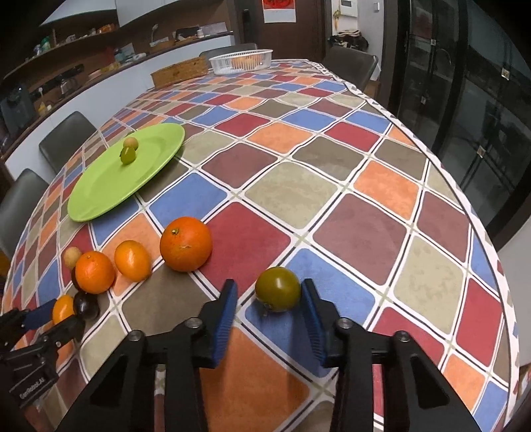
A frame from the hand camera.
how wide would u say the green tomato at (277, 287) is
No need to be exact.
~3 cm.
Give the depth of the green tomato at (277, 287) relative to the camera. No need to be exact.
~11 cm.
how far away is the white basket from the camera in this shot
No need to be exact.
~56 cm.
